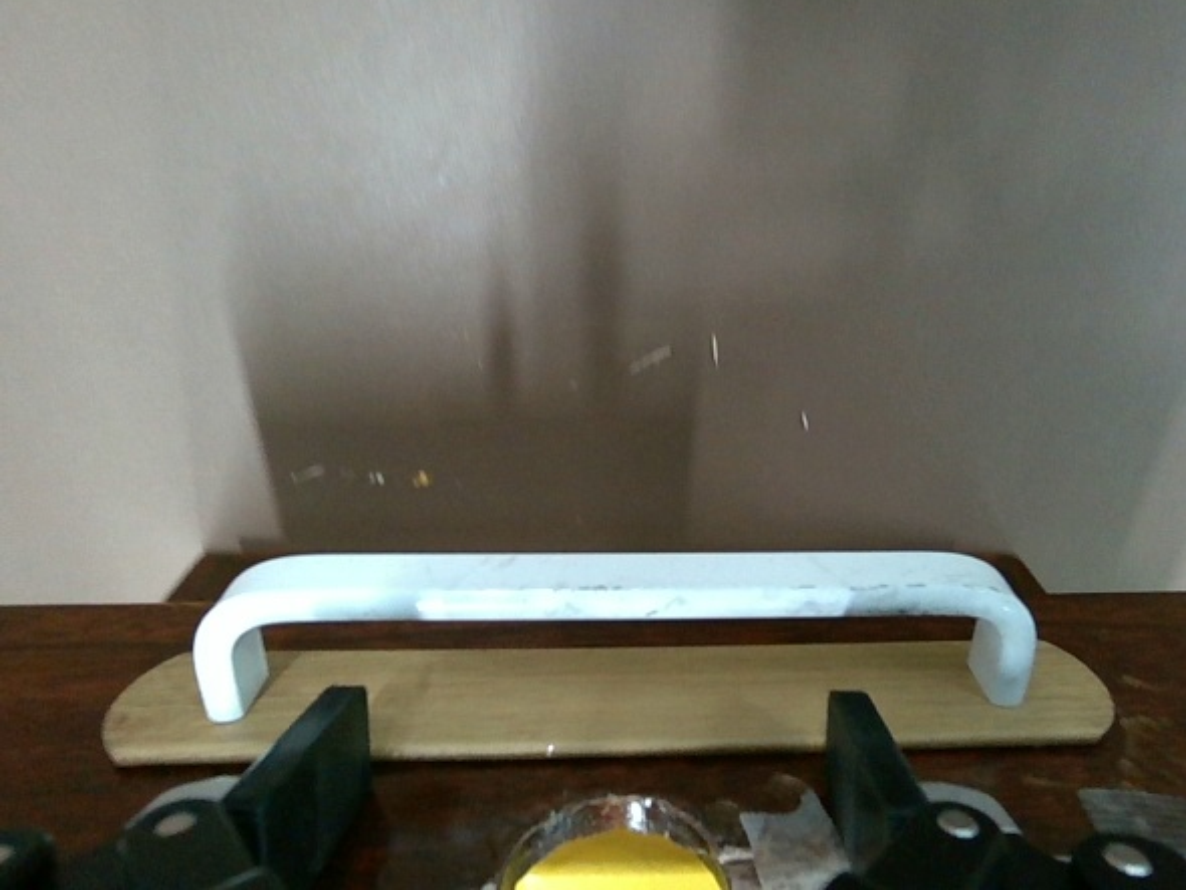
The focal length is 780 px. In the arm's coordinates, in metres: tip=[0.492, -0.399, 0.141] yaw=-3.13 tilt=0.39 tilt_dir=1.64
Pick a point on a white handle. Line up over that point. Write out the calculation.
White handle: pixel (604, 581)
Spot straight below the gripper: (600, 710)
Error right in the picture ≈ 0.001 m
Error up in the picture ≈ 0.018 m
Picture right, in the arm's axes = (cos(yaw), sin(yaw)) = (cos(-3.13), sin(-3.13)) = (-1.000, -0.012)
Picture up, in the arm's axes = (-sin(yaw), cos(yaw)) = (0.012, -1.000)
Move = error right · picture right + error up · picture up = 0.001 · (-1.000, -0.012) + 0.018 · (0.012, -1.000) = (-0.001, -0.018) m
New position = tip + move = (0.492, -0.399) + (-0.001, -0.018) = (0.491, -0.417) m
Distance to move = √((-0.001)² + (-0.018)²) = 0.018 m
Lined up before moving (within 0.02 m)? 0.018 < 0.02, so yes
